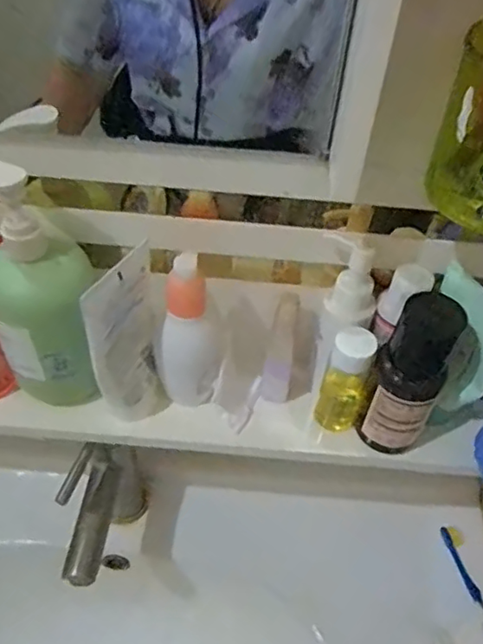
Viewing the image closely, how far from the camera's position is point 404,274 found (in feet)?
1.390

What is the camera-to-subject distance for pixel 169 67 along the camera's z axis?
2.581 ft

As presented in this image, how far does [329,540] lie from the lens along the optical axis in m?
0.642

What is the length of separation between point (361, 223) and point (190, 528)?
0.417 meters

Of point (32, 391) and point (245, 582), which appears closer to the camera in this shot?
point (32, 391)

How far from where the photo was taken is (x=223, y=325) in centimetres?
47.3

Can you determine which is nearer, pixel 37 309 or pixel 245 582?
pixel 37 309

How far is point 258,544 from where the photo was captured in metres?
0.653

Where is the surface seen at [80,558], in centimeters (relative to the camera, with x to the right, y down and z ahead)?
(-13.7, 20.4, 48.2)

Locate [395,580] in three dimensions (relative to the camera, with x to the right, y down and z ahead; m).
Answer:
(0.166, 0.280, 0.606)

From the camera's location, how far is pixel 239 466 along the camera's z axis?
26.09 inches

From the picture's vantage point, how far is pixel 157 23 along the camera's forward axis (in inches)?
29.85

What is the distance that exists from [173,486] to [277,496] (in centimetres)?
12.1

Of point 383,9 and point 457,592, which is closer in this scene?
point 383,9

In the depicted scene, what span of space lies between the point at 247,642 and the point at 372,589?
0.497 ft

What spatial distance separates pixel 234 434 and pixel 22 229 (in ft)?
0.706

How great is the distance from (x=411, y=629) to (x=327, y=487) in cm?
16.7

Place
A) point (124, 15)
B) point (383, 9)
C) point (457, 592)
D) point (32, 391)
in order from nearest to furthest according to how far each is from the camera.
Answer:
point (383, 9), point (32, 391), point (457, 592), point (124, 15)

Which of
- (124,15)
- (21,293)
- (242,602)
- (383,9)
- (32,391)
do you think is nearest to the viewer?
(383,9)

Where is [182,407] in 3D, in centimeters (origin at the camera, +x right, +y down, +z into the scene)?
(-4.9, 7.1, 47.2)

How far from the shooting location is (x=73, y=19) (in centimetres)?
84.0

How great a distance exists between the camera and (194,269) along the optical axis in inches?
17.17

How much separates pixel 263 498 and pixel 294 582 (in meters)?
0.099
